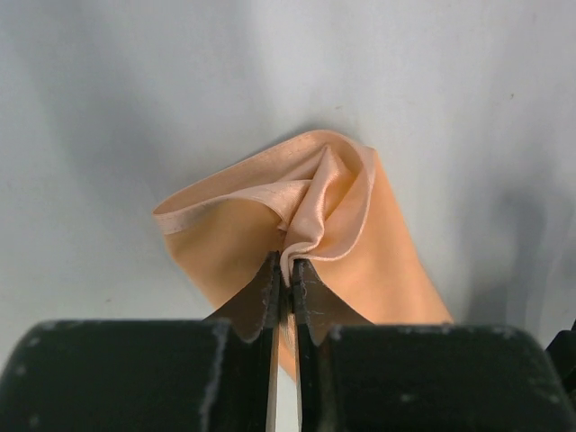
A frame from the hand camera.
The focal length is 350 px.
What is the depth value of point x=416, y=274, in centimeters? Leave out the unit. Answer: 18.2
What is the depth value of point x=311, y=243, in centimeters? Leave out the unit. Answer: 13.5
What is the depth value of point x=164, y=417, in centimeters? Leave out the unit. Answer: 2.8
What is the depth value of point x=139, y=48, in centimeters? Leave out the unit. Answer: 12.3
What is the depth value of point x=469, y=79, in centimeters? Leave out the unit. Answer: 16.5
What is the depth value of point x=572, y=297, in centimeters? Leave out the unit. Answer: 23.2
